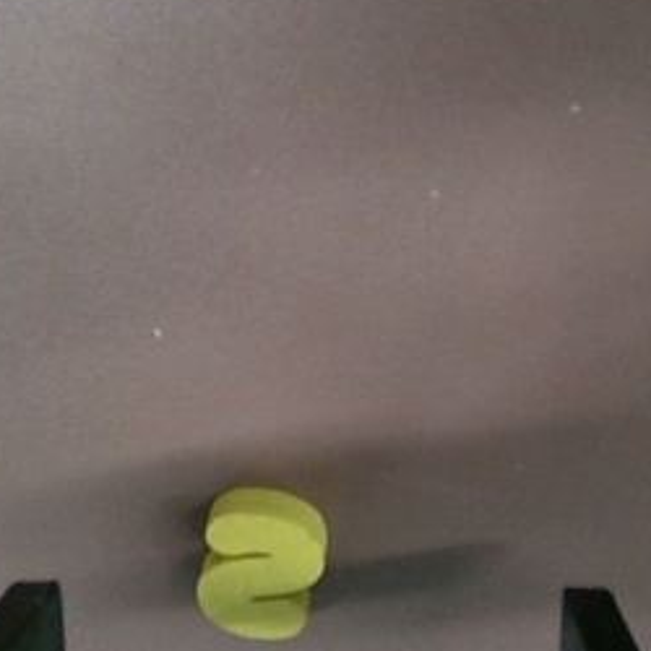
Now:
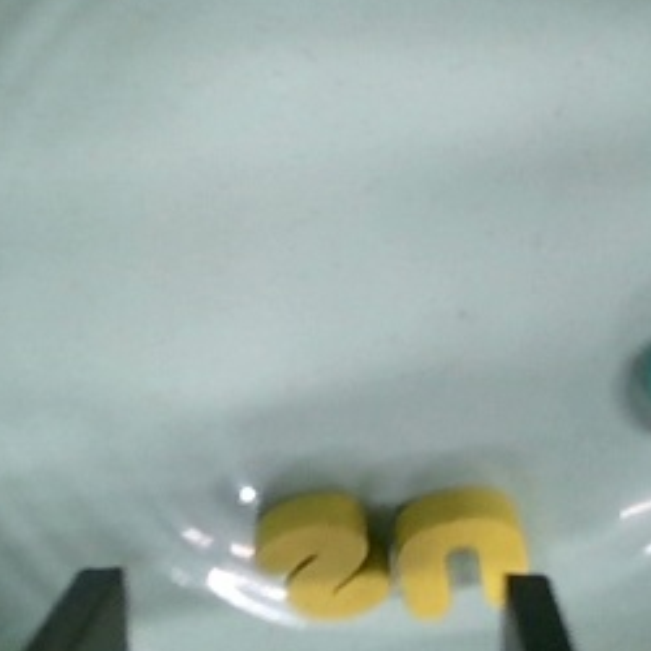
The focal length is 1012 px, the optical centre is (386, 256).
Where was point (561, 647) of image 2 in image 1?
on the gripper
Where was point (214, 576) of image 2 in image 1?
out of view
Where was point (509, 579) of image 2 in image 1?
on the gripper
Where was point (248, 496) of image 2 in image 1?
out of view
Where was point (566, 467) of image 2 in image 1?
out of view
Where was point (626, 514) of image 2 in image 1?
out of view
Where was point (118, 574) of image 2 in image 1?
on the gripper
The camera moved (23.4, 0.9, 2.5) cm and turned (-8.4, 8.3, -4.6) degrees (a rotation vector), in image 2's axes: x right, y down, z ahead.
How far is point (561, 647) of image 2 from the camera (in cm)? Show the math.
In image 1: it moves with the camera, so can't triangulate
Estimated depth: about 13.1 cm
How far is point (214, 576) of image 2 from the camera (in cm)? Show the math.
In image 1: out of view, so can't triangulate
Estimated depth: about 18.6 cm
